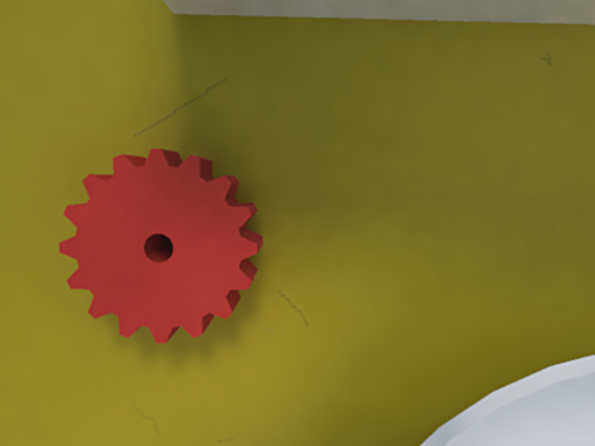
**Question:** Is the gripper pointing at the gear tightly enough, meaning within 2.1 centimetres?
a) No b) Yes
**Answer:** a)

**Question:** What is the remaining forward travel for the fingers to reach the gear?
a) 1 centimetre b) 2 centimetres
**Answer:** b)

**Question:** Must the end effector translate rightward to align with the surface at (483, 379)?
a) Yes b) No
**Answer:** a)

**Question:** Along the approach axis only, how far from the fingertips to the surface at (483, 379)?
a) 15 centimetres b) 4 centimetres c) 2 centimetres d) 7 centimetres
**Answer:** b)

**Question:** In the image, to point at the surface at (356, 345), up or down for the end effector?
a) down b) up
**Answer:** b)

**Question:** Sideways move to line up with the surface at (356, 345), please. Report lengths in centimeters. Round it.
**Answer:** Right: 1 centimetre

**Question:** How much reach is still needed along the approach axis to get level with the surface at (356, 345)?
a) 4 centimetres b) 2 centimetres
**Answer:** a)

